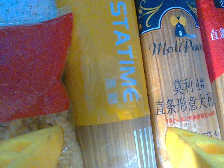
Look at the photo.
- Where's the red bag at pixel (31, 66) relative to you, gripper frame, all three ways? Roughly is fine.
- left 60 millimetres, up 40 millimetres and forward 24 millimetres
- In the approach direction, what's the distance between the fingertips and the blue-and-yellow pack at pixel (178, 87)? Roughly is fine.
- roughly 50 millimetres
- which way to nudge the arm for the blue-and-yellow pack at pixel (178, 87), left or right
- right
